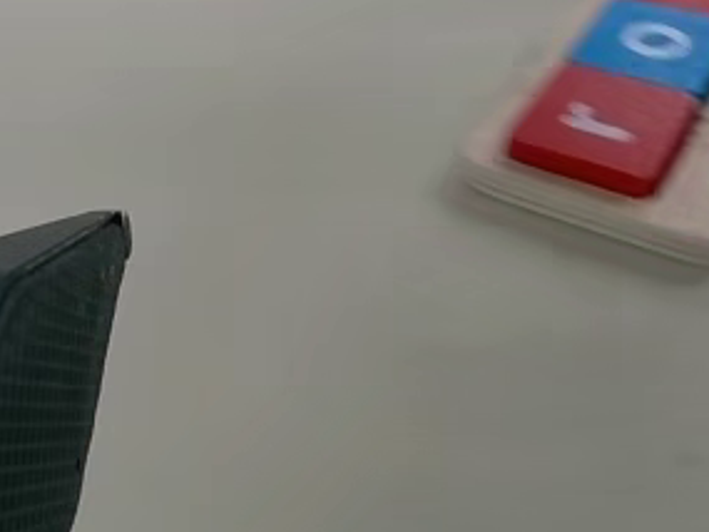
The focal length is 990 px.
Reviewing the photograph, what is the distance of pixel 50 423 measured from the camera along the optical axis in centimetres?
8.1

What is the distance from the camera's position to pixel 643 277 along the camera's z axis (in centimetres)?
18.3

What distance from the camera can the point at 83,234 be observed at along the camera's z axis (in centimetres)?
8.9

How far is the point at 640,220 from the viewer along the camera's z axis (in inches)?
7.30

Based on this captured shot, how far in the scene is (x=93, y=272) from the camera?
9.1 cm

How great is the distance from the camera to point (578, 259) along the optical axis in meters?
0.19

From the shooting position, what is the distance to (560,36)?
0.23 metres
